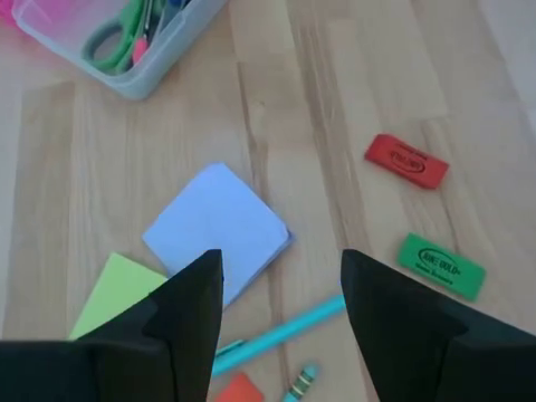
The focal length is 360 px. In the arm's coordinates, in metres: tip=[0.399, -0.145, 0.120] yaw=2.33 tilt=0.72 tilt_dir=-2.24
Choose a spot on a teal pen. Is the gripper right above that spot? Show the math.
Teal pen: at (281, 329)
Going straight down, the gripper lands at: (292, 304)
Gap right in the image ≈ -0.007 m
Gap up in the image ≈ -0.015 m
Image right, in the arm's axes = (cos(yaw), sin(yaw)) = (cos(2.33), sin(2.33)) = (-0.688, 0.725)
Image up, in the arm's axes = (-sin(yaw), cos(yaw)) = (-0.725, -0.688)
Move = gap right · image right + gap up · image up = -0.007 · (-0.688, 0.725) + (-0.015) · (-0.725, -0.688) = (0.016, 0.005) m
Goal = tip + move = (0.399, -0.145) + (0.016, 0.005) = (0.415, -0.140) m
Distance to move = √(0.016² + 0.005²) = 0.017 m
Lined up (within 0.02 m)? 0.017 < 0.02, so yes
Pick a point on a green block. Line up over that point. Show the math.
Green block: at (440, 265)
Going straight down, the gripper lands at: (292, 304)
Gap right in the image ≈ 0.087 m
Gap up in the image ≈ 0.021 m
Image right, in the arm's axes = (cos(yaw), sin(yaw)) = (cos(2.33), sin(2.33)) = (-0.688, 0.725)
Image up, in the arm's axes = (-sin(yaw), cos(yaw)) = (-0.725, -0.688)
Move = gap right · image right + gap up · image up = 0.087 · (-0.688, 0.725) + 0.021 · (-0.725, -0.688) = (-0.075, 0.049) m
Goal = tip + move = (0.399, -0.145) + (-0.075, 0.049) = (0.324, -0.096) m
Distance to move = √((-0.075)² + 0.049²) = 0.090 m
Lined up already (within 0.02 m)? 0.090 ≥ 0.02, so no
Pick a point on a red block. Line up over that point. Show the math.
Red block: at (405, 160)
Going straight down, the gripper lands at: (292, 304)
Gap right in the image ≈ 0.077 m
Gap up in the image ≈ 0.088 m
Image right, in the arm's axes = (cos(yaw), sin(yaw)) = (cos(2.33), sin(2.33)) = (-0.688, 0.725)
Image up, in the arm's axes = (-sin(yaw), cos(yaw)) = (-0.725, -0.688)
Move = gap right · image right + gap up · image up = 0.077 · (-0.688, 0.725) + 0.088 · (-0.725, -0.688) = (-0.117, -0.005) m
Goal = tip + move = (0.399, -0.145) + (-0.117, -0.005) = (0.282, -0.150) m
Distance to move = √((-0.117)² + (-0.005)²) = 0.117 m
Lined up already (within 0.02 m)? 0.117 ≥ 0.02, so no
